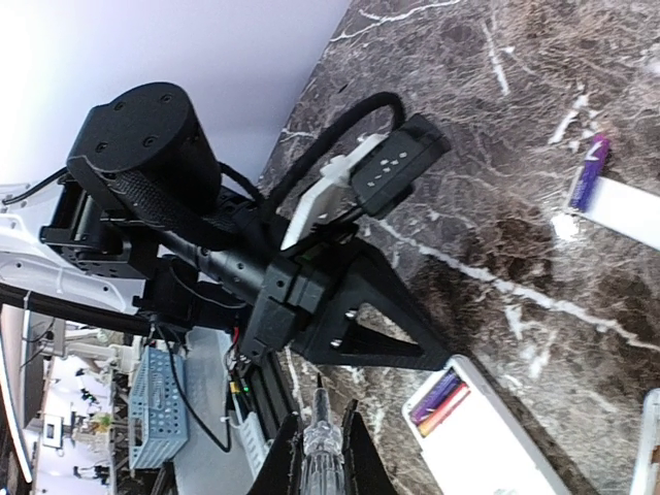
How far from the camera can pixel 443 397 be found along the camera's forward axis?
179 mm

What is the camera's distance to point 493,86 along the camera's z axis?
0.704 ft

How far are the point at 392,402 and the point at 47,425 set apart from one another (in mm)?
3685

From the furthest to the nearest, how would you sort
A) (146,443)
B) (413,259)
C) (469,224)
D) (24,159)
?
(146,443)
(24,159)
(413,259)
(469,224)

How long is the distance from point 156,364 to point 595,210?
0.730 m

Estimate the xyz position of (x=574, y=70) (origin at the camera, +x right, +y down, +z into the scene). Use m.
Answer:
(0.157, -0.109, 0.159)

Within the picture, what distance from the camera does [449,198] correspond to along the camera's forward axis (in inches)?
9.10

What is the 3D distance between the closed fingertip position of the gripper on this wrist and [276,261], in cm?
8.1

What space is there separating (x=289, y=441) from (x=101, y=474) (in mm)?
3779

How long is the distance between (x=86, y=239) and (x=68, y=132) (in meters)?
0.416

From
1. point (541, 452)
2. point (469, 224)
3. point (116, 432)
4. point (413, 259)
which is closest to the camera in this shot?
point (541, 452)

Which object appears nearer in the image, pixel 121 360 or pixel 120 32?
pixel 120 32

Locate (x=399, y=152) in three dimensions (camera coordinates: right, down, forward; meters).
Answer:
(0.036, -0.044, 0.154)

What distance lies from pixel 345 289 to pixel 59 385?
388.0 centimetres

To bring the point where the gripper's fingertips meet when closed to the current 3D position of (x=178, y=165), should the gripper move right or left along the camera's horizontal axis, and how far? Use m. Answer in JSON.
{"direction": "left", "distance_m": 0.063}

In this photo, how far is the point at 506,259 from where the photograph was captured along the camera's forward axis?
18.4 cm

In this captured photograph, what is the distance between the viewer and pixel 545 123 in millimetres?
176

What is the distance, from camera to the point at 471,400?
163 mm

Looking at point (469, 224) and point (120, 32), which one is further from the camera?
point (120, 32)

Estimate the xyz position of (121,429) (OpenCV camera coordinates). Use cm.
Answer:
(-179.9, 163.6, 255.6)

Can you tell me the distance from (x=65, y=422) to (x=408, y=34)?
3751 mm

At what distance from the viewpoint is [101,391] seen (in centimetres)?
284.1

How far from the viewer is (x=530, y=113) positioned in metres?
0.185

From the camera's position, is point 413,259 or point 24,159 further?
point 24,159

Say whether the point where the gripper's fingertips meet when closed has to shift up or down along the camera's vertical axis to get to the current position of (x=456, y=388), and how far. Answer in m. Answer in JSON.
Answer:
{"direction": "down", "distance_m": 0.025}

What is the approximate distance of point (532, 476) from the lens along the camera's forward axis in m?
0.120

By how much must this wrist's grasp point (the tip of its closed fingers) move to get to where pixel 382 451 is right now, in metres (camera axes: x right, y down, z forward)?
(0.043, 0.092, 0.126)
